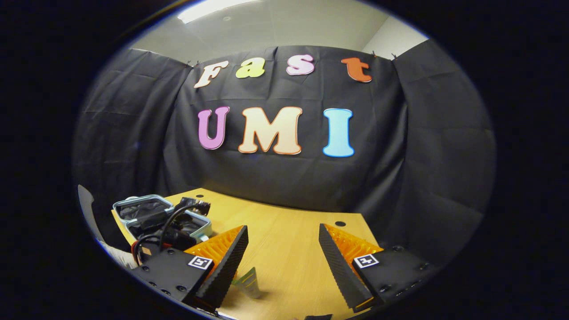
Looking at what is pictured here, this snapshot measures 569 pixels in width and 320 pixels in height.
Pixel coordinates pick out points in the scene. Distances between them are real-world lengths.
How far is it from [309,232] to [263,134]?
2.100 ft

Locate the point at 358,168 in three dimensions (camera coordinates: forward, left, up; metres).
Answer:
(0.734, -0.422, -0.029)

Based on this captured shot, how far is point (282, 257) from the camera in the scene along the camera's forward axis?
0.387m

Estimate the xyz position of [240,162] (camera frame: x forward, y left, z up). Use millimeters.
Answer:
(844, 271, 6)

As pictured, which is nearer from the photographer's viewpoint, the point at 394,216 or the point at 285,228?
the point at 285,228

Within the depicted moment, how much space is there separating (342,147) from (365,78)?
0.609 meters

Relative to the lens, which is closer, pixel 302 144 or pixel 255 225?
pixel 255 225

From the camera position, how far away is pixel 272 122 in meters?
0.801

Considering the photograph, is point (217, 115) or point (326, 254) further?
point (217, 115)

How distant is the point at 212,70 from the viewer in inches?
35.17

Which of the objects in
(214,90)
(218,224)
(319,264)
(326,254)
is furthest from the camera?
(214,90)

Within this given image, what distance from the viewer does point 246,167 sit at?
2.757 ft

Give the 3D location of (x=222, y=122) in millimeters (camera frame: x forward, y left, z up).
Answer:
(836, 406, 308)

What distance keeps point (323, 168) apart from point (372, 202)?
0.414 m

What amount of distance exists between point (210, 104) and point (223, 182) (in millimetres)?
661

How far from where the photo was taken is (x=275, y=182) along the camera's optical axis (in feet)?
2.689

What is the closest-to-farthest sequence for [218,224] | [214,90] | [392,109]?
[218,224] < [392,109] < [214,90]

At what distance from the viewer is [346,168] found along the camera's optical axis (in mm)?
745

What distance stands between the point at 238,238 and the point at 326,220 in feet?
2.147

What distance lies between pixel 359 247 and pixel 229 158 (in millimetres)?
877

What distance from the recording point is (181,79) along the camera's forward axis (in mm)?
906

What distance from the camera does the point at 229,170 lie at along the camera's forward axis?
2.824 ft

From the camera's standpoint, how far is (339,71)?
0.717 meters
